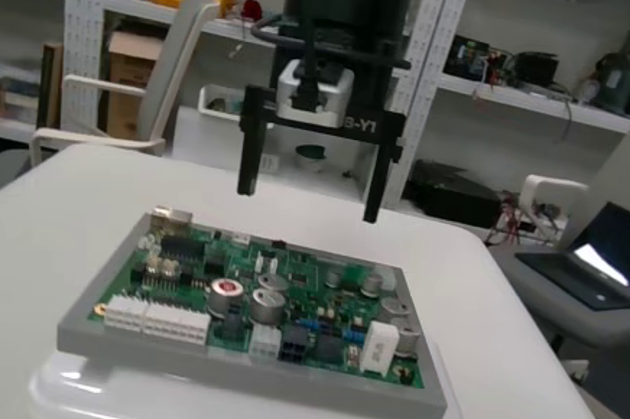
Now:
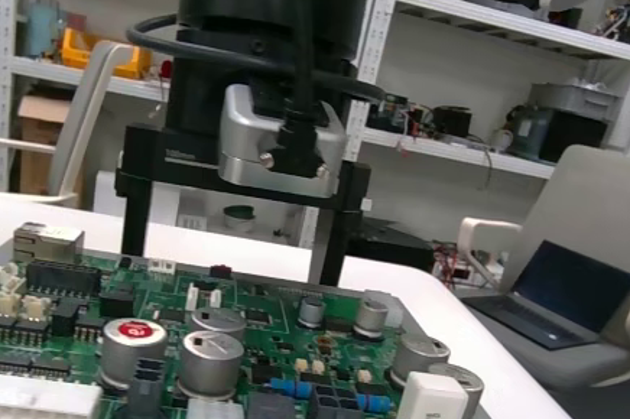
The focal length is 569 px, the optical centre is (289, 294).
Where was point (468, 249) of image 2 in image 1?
[530, 206]
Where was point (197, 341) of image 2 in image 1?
[260, 295]
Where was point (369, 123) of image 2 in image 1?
[446, 69]
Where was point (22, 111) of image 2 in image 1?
[112, 47]
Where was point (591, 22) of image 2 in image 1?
out of view
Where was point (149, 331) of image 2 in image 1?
[234, 287]
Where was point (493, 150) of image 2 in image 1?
[575, 102]
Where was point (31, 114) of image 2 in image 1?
[120, 50]
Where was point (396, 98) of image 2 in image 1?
[477, 45]
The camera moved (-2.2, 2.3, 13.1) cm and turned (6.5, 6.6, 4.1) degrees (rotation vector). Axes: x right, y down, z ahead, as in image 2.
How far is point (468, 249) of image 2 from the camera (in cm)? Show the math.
Match in image 1: (530, 206)
Lens distortion: small
Corrected for the turn = (530, 206) rotated by (-6.5, -6.6, -4.1) degrees = (449, 260)
Disparity in x = 449 - 468 = -19 px
Pixels from centre = 449 - 289 = 160 px
Depth = (focal length * move right - pixels from centre * move ahead) / disparity = (569 * (-2.2) - 160 * 13.1) / (-19) = (-1251.8 - 2096) / (-19) = -3347.8 / (-19) = 176.2 cm
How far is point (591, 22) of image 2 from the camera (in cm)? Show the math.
Match in image 1: out of view, so can't triangulate
Depth: about 247.6 cm
